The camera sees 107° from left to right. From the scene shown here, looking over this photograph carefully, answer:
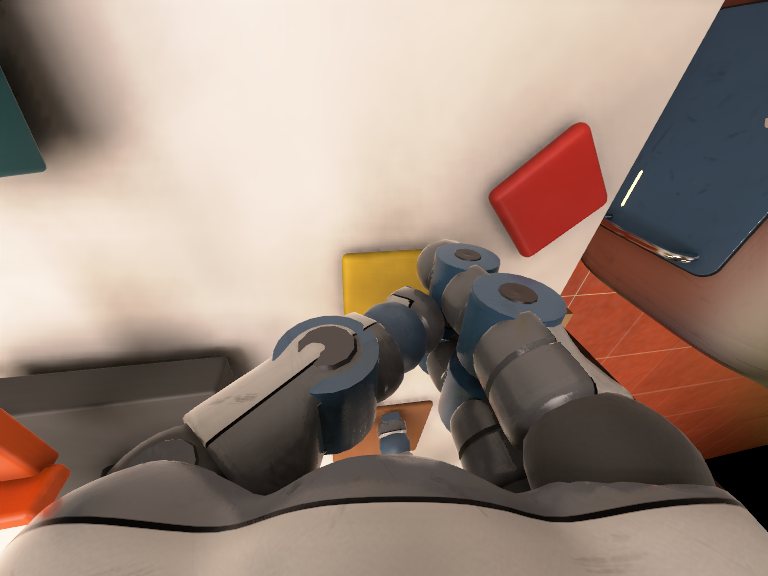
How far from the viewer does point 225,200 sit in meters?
0.113

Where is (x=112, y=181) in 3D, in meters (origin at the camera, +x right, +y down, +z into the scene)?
(-0.098, -0.038, 0.102)

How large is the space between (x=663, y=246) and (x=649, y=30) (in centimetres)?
23.8

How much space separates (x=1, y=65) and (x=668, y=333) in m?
2.588

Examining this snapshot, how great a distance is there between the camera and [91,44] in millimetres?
82

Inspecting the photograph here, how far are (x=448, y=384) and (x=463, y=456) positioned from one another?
20 millimetres

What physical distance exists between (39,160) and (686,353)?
3.009m

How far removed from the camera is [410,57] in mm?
98

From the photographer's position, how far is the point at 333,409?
0.064 m

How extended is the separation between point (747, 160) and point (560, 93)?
225 mm

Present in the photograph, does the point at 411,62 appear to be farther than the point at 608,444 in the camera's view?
Yes

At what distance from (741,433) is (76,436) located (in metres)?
6.405

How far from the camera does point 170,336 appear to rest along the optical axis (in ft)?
0.481

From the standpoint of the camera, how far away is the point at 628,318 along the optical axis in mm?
1603

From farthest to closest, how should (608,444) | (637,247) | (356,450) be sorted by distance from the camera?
(637,247)
(356,450)
(608,444)

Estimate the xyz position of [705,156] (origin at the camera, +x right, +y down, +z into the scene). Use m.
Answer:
(0.267, -0.109, 0.235)

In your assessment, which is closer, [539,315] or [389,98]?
[539,315]

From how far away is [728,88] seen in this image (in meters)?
0.220

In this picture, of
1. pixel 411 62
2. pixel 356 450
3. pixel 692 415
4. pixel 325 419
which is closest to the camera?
pixel 325 419

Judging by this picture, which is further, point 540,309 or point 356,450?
point 356,450

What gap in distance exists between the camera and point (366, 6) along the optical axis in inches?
3.47

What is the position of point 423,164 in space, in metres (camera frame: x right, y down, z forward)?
(0.017, -0.052, 0.120)

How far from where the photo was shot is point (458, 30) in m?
0.096
